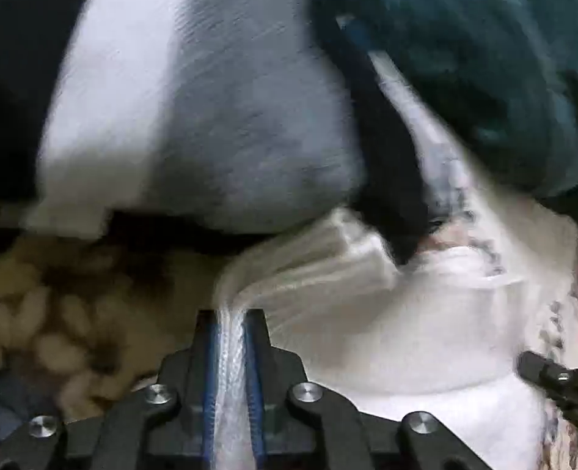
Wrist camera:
<question>How far away does point x=299, y=154 sit from the point where this was shot (metres)?</question>
<answer>~0.122 metres</answer>
<question>what depth is point x=305, y=240 at
Measure in metres.</question>
<answer>~0.146 metres</answer>
<question>which is nearer, point x=298, y=418 or point x=250, y=70</question>
<answer>point x=298, y=418</answer>
<question>Is the distance from the camera to point x=359, y=369 smaller than the distance from the camera to point x=536, y=97?</question>
<answer>yes</answer>
